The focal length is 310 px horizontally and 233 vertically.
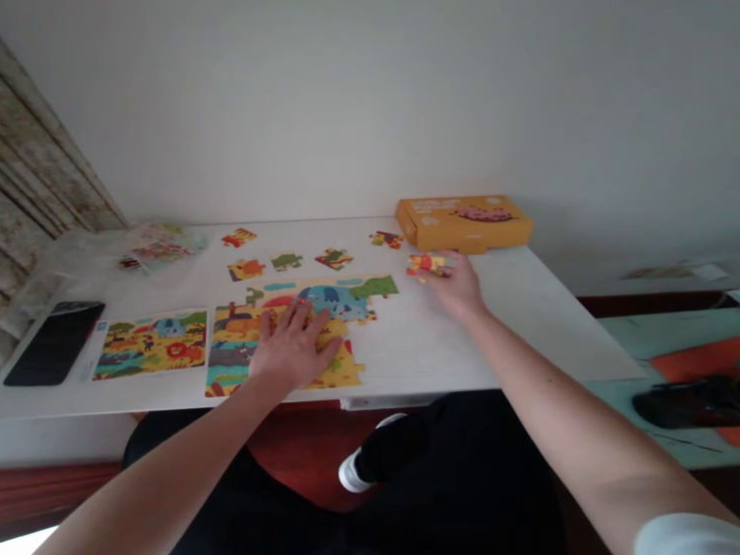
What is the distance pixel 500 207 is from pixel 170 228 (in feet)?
2.231

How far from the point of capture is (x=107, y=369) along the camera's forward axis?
1.318 ft

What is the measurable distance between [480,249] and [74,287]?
753 mm

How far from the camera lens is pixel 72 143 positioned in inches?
14.85

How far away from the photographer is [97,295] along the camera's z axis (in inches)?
18.07

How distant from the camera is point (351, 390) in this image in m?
0.443

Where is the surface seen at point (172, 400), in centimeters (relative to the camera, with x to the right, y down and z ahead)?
(-25.8, 21.7, 39.2)

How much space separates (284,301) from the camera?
52.3 cm

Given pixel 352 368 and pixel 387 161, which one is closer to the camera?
pixel 352 368

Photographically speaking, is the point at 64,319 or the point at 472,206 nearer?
the point at 64,319

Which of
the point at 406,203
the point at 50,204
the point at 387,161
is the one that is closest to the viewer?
the point at 50,204

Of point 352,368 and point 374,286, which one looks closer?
point 352,368

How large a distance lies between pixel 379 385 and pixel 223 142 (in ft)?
2.978

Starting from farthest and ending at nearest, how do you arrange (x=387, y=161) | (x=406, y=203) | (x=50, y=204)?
1. (x=387, y=161)
2. (x=406, y=203)
3. (x=50, y=204)

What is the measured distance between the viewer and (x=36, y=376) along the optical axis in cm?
37.5

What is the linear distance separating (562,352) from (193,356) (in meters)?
0.556

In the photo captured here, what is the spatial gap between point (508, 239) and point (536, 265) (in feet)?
0.256

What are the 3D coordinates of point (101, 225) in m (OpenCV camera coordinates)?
(-0.553, -0.137, 0.536)

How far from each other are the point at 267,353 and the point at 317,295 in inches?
6.21

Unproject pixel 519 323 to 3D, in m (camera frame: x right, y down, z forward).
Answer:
(0.235, 0.094, 0.587)

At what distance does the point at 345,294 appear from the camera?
0.549 meters

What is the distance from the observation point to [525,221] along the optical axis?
67.4 cm

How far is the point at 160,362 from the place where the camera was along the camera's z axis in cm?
42.0
